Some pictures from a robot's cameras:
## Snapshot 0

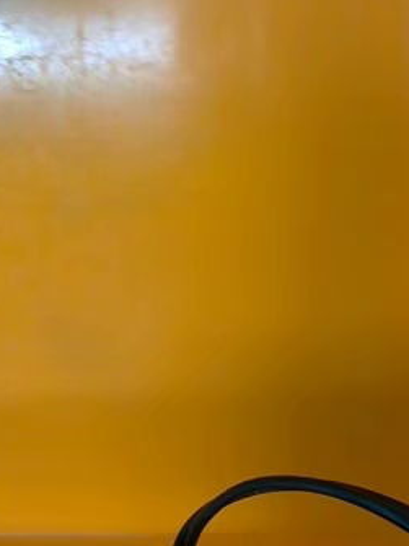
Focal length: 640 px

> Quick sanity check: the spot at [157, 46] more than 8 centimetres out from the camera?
yes
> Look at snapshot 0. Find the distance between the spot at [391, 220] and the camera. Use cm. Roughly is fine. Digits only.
18
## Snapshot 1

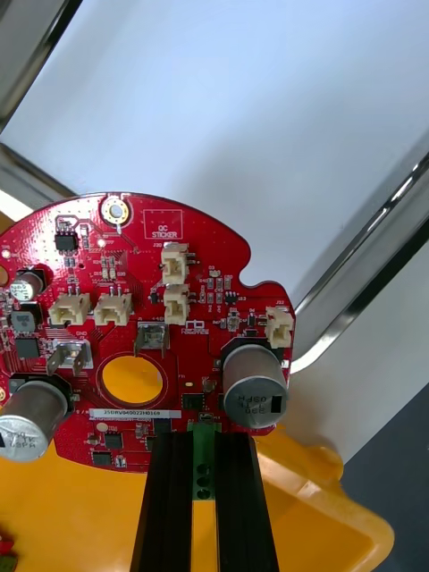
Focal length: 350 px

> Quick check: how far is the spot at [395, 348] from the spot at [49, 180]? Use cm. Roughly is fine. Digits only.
27
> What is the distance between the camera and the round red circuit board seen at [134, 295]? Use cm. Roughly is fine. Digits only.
10
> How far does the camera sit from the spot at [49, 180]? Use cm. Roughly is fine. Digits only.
21
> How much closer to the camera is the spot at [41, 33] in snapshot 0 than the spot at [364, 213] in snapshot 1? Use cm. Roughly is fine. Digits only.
6
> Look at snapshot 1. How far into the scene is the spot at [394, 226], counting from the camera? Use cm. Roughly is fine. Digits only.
22
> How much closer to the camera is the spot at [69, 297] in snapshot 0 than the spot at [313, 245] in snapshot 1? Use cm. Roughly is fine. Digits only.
4
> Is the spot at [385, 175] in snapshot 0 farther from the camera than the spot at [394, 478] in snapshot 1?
no
